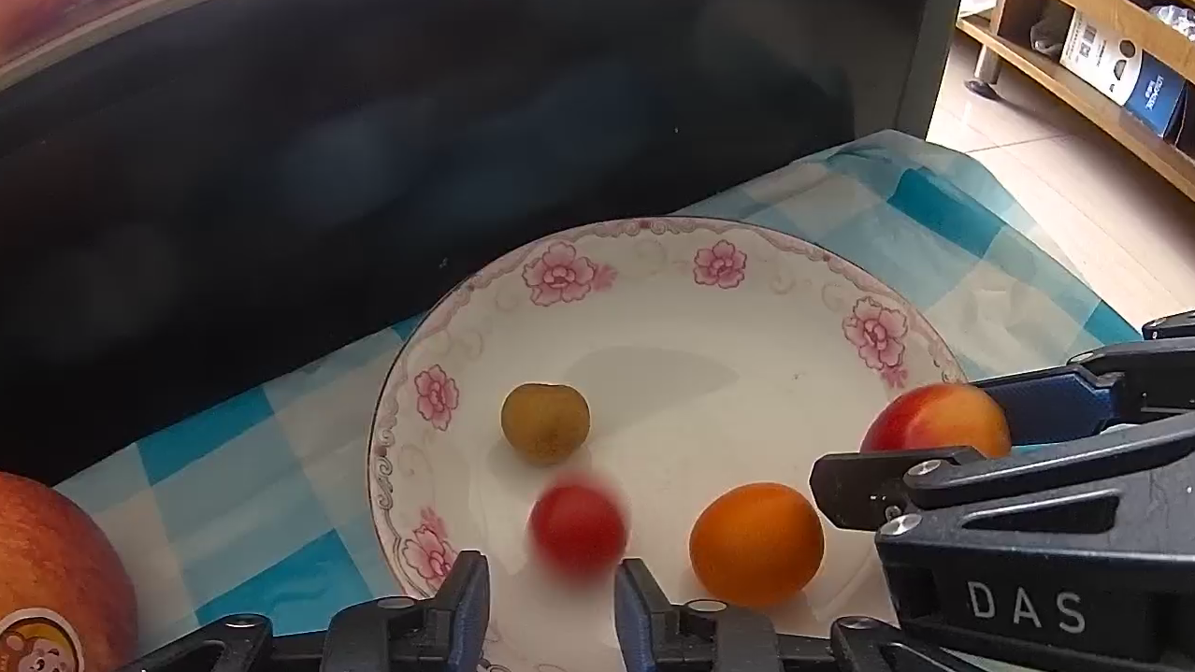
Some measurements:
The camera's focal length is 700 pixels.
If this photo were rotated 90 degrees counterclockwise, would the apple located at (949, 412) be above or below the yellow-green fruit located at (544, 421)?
above
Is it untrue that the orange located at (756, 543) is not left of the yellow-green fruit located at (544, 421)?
no
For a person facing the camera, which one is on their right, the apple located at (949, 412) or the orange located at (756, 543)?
the orange
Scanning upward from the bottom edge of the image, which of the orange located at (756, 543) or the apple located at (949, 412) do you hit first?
the orange
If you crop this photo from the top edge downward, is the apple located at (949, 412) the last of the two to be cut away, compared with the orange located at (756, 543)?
no
